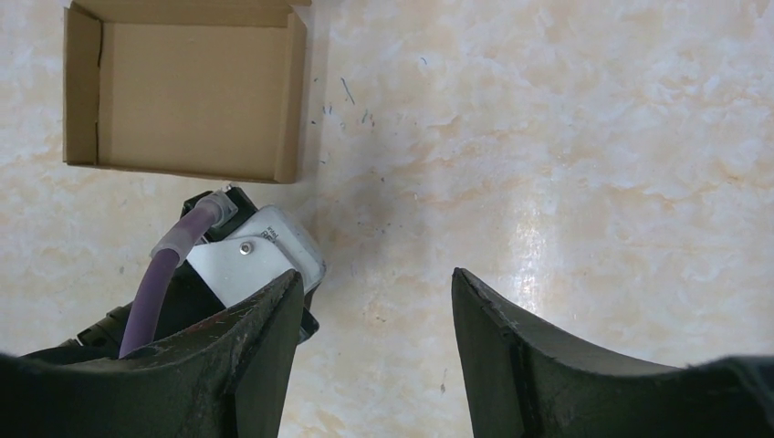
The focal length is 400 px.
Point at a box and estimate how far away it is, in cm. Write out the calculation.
Position in the image: (183, 67)
Opposite edges: (64, 85), (301, 91)
Size in the image = sqrt((301 - 64)^2 + (91 - 85)^2) = 237 px
Physical size ≈ 20.5 cm
Depth = focal length * physical size / size in the image = 400 * 20.5 / 237 = 34.6 cm
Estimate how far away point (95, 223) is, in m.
0.37
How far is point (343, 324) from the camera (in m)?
0.34
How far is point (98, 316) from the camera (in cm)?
38.1
